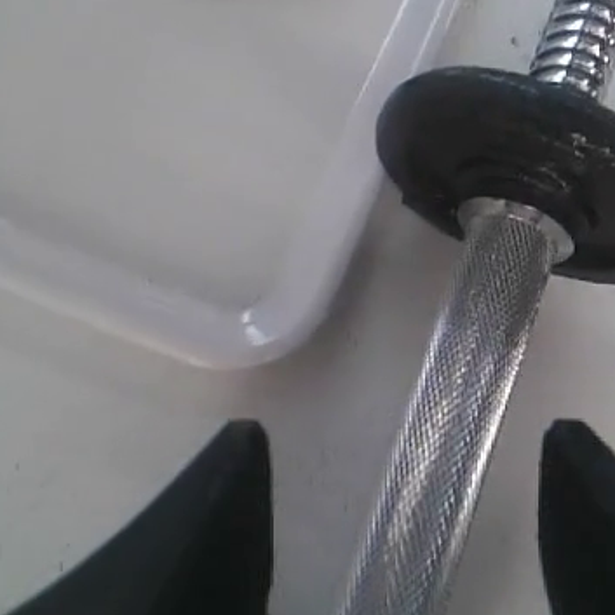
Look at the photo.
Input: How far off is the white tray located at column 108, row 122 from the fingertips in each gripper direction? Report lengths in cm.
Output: 9.6 cm to the left, 1.3 cm up, 17.9 cm forward.
